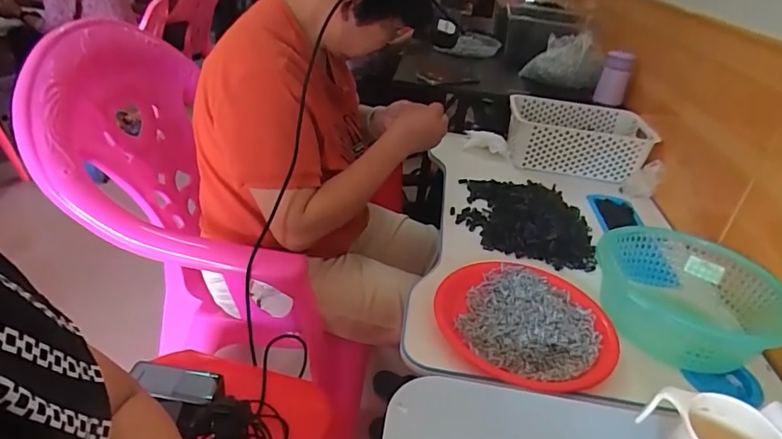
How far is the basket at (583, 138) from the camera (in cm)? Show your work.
Opposite edges: (510, 117), (660, 141)
Actual size ≈ 34.1 cm
Size in the image = √((660 − 510)² + (141 − 117)²) = 152 px
Focal length ≈ 490 px
Distance = focal length × actual size ÷ size in the image = 490 × 34.1 ÷ 152 = 109.9 cm
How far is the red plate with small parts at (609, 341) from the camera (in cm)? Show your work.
Opposite edges: (433, 297), (619, 359)
Actual size ≈ 25.6 cm
Size in the image = √((619 − 433)² + (359 − 297)²) = 196 px
Distance = focal length × actual size ÷ size in the image = 490 × 25.6 ÷ 196 = 64.0 cm
